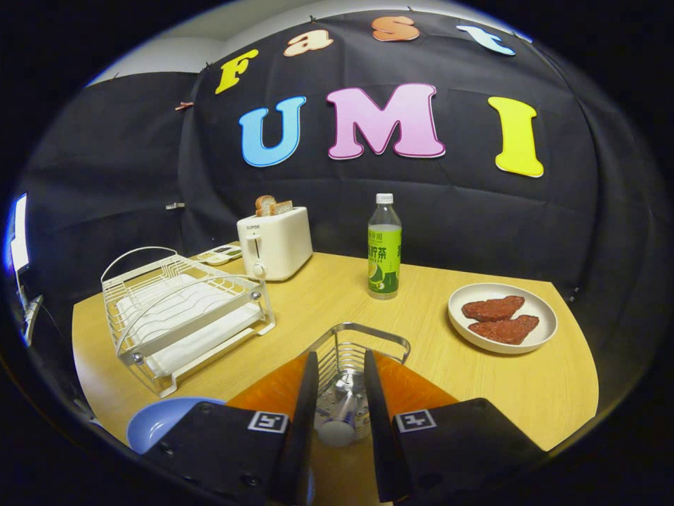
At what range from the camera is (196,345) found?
0.255 m

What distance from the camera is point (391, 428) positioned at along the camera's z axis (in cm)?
5.6

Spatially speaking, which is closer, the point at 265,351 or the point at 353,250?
the point at 265,351

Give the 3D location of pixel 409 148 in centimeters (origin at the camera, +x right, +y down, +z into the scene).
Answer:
(19.9, -33.7, 55.8)

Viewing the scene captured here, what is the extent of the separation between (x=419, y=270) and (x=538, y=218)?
16.35 inches

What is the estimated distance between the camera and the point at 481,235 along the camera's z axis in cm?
55.5

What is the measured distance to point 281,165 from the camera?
2.433ft

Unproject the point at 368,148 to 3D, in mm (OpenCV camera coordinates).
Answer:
(88, -352, 606)

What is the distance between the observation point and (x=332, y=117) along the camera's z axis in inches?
24.02

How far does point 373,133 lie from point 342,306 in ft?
1.810

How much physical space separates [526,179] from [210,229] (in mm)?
1295

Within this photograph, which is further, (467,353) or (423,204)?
(423,204)

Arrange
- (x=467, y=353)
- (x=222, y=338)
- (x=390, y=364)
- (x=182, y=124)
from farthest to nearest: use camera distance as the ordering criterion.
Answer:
(x=182, y=124) > (x=222, y=338) > (x=467, y=353) > (x=390, y=364)

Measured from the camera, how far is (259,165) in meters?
0.780

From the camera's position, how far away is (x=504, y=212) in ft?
1.658

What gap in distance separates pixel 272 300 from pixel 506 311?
0.434 m

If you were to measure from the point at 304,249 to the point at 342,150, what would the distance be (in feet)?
1.201

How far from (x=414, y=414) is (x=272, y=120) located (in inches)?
36.95

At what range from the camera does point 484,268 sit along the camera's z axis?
574mm

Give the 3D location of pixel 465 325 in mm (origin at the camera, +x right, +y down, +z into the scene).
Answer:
(195, 124, 295)

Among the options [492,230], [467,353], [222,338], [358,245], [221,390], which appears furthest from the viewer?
[358,245]

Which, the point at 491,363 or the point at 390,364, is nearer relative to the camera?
the point at 390,364

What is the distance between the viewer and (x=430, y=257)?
0.637 metres
